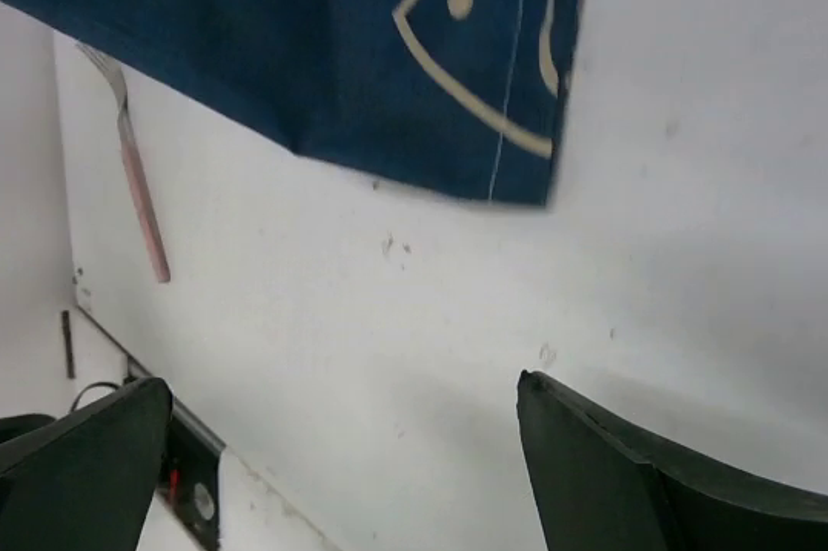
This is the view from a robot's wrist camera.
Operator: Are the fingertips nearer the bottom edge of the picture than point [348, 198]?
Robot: Yes.
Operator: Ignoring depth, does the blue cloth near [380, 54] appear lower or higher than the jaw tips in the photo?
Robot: The blue cloth near [380, 54] is higher in the photo.
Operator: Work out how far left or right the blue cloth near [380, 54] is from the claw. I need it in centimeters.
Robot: Maybe 1.2 cm right.
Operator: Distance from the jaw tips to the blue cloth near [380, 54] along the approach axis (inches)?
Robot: Still 5.8 in.
